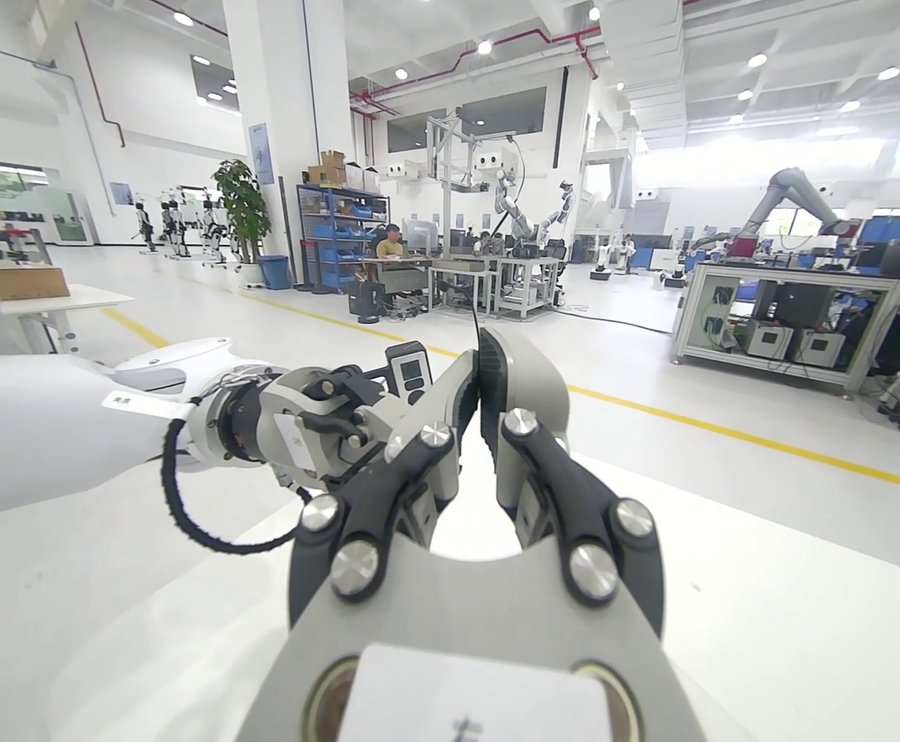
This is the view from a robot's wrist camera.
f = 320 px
Does the potted plant at (237,190) measure over 20 centimeters across? Return a boolean.
True
With the wrist camera held in place, toward which side should the potted plant at (237,190) be moved to centre it horizontally in the image?
Right.
